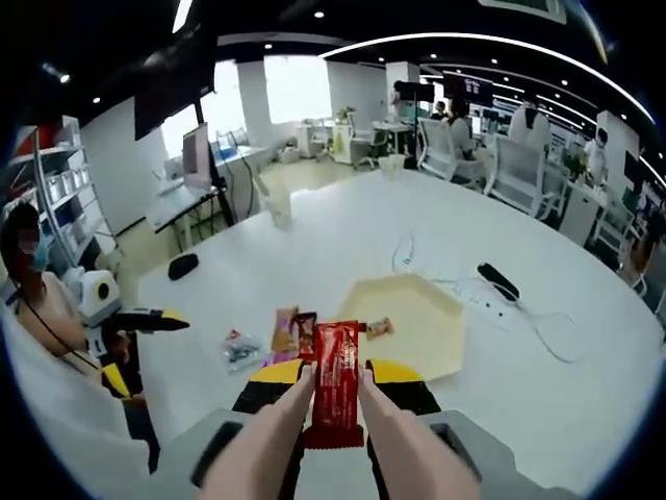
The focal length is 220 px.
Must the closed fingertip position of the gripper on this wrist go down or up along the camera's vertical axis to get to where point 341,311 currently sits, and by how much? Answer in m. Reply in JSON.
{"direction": "down", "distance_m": 0.029}

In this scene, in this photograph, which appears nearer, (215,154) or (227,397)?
(227,397)

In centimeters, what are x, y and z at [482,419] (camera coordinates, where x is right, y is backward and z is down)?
(19.9, -19.0, 22.2)

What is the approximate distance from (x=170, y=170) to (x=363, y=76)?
5457 millimetres

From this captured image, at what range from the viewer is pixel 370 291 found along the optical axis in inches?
15.01

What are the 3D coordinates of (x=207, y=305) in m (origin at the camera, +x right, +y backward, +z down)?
(-0.270, -0.395, 0.100)

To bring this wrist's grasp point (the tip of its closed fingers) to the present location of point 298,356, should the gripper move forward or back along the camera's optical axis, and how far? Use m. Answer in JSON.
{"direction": "forward", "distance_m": 0.172}

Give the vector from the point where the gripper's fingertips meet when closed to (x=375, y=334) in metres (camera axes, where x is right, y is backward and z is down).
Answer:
(0.047, -0.193, 0.063)

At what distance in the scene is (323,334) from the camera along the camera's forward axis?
0.130 m

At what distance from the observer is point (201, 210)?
8.842ft

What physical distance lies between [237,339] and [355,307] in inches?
8.07

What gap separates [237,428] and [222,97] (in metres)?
5.094

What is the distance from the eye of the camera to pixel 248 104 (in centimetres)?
355.7

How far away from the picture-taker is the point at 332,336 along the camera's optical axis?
0.129m

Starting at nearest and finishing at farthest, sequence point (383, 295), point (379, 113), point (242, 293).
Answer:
point (383, 295) < point (242, 293) < point (379, 113)

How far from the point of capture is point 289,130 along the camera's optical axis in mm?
4378

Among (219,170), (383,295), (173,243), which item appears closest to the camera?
(383,295)

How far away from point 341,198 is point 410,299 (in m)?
0.480

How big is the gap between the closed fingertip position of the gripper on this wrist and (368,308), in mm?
242

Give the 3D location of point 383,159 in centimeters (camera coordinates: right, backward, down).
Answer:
(20.0, -86.9, -42.2)

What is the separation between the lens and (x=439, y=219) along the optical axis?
0.597 meters

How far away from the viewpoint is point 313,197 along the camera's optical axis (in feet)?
2.518

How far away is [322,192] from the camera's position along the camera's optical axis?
0.802 m

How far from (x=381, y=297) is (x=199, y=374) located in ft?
1.138

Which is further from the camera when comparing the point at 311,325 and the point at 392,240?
the point at 392,240

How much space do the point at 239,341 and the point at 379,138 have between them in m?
3.686

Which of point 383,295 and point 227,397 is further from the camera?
point 383,295
